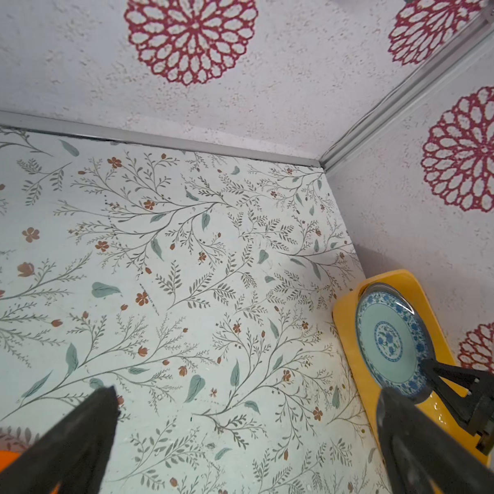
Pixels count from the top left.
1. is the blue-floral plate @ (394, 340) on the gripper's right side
yep
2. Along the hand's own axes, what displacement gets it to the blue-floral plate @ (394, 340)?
right 22.8 centimeters, down 21.9 centimeters and forward 24.6 centimeters
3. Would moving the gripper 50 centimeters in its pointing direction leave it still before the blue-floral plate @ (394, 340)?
nope
